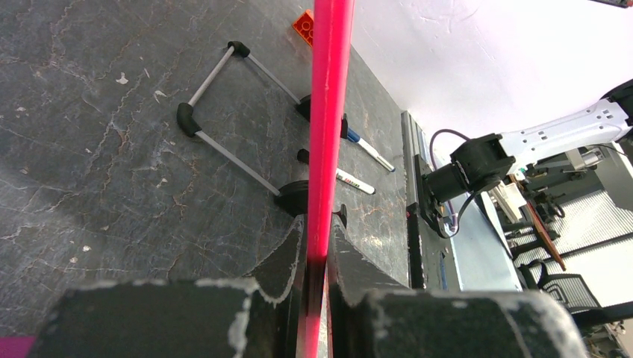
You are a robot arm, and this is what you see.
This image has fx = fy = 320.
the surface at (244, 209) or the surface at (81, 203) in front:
the surface at (81, 203)
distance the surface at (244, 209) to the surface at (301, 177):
3.6 inches
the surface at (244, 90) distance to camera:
12.4 inches
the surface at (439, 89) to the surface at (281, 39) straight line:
20.5 inches
